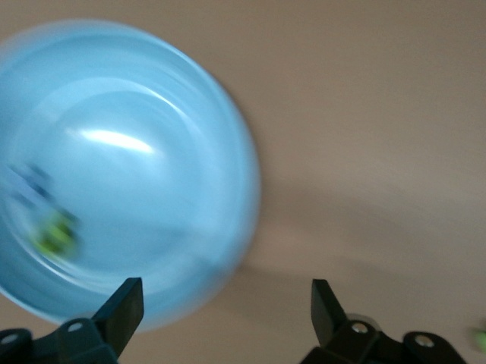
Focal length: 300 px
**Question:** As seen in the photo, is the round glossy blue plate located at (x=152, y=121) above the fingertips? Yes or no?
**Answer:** yes

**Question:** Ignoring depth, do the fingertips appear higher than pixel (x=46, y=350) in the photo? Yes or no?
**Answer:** yes

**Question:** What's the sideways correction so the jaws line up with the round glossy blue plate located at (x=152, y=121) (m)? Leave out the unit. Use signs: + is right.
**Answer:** -0.056

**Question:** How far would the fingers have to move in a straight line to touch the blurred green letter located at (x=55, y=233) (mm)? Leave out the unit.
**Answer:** 136

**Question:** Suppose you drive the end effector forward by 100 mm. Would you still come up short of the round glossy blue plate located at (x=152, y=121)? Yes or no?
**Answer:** no

